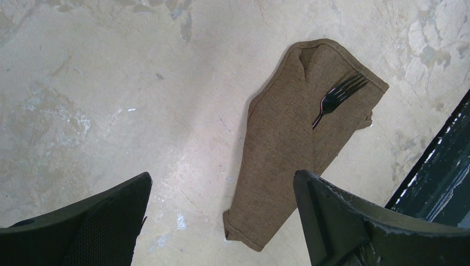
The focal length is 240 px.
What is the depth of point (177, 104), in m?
0.295
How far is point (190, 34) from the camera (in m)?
0.284
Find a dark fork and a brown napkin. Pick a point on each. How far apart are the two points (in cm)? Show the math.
Dark fork: pixel (335, 99), depth ≈ 29.1 cm
Brown napkin: pixel (300, 139), depth ≈ 28.0 cm
Gap in the image plane ≈ 6.7 cm
Depth gap = 29.1 - 28.0 = 1.1 cm
Distance = √(gap in the image plane² + depth gap²) = √(6.7² + 1.1²) = 6.8 cm
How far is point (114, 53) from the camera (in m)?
0.277
